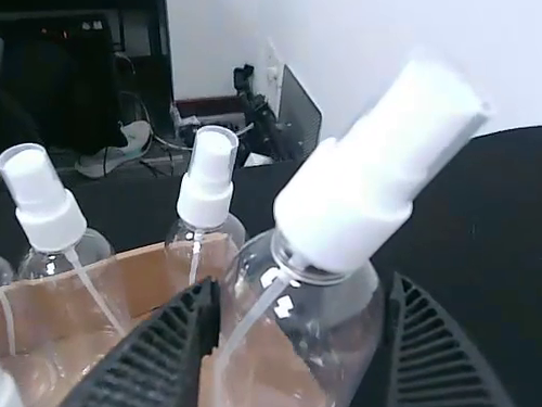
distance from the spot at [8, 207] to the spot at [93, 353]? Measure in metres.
0.157 meters
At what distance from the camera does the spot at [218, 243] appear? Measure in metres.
0.234 meters
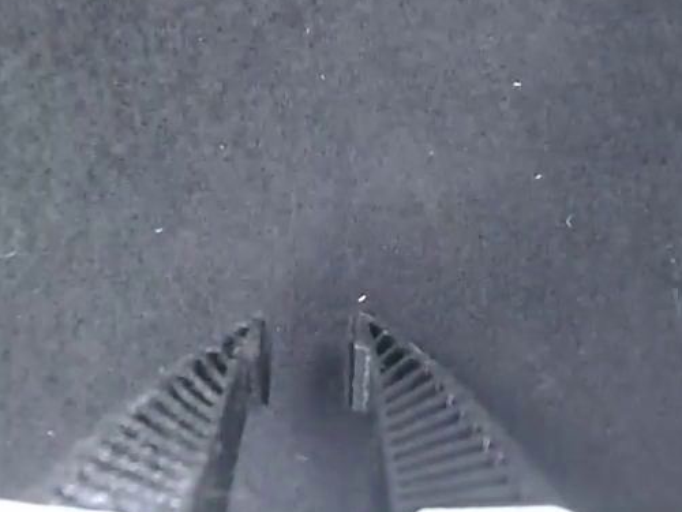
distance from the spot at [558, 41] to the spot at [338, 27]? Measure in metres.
0.050 meters
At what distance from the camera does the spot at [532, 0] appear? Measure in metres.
0.141 meters
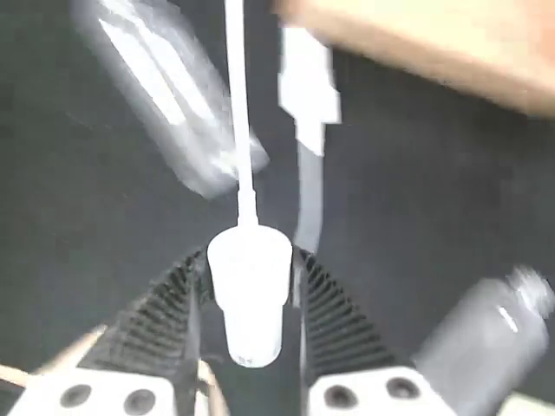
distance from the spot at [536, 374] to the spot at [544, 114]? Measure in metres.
0.181 meters
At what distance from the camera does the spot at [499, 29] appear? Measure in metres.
0.225 meters
